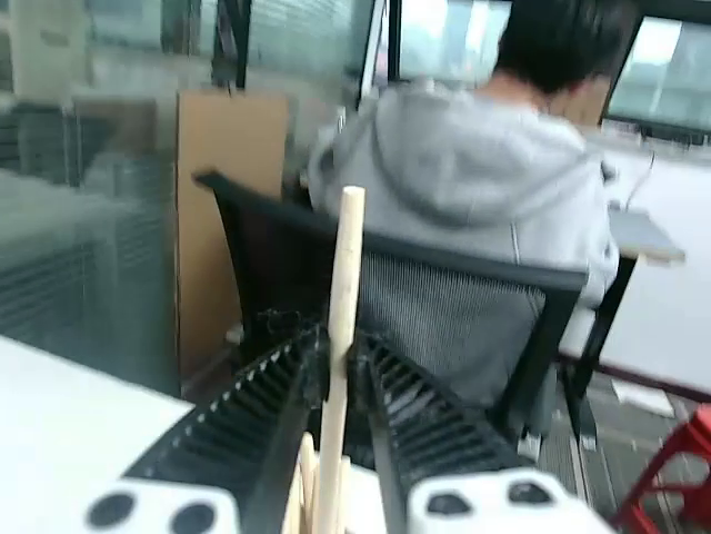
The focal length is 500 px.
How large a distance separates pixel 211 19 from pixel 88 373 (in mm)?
896

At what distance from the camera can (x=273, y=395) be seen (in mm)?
104

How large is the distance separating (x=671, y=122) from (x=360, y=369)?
2309 millimetres

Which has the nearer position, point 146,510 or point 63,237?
point 146,510

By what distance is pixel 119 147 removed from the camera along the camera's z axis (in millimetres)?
970

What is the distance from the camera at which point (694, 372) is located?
1966 millimetres

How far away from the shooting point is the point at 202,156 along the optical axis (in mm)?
1017

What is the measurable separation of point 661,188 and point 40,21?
1871 millimetres

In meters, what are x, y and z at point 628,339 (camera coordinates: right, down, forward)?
(1.096, 0.313, 1.998)

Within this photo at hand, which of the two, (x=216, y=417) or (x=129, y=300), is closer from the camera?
(x=216, y=417)

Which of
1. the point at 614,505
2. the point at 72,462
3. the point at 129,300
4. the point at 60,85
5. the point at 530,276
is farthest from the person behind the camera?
the point at 614,505

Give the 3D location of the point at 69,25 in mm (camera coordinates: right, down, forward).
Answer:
(-461, -387, 832)

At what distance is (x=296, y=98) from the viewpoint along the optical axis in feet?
5.064

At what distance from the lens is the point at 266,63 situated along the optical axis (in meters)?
1.370

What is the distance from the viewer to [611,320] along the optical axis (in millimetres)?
1698

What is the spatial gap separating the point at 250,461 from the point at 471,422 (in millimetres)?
41

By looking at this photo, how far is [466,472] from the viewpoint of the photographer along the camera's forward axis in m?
0.082

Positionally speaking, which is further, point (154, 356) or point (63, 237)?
point (154, 356)

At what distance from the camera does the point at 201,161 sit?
101.6 cm

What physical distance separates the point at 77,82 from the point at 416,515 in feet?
3.241

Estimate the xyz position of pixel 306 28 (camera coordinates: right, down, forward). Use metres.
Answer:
(-0.130, -0.691, 1.513)

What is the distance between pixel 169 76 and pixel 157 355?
607mm

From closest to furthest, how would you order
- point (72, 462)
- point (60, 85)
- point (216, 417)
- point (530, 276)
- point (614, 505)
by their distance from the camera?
1. point (216, 417)
2. point (72, 462)
3. point (530, 276)
4. point (60, 85)
5. point (614, 505)
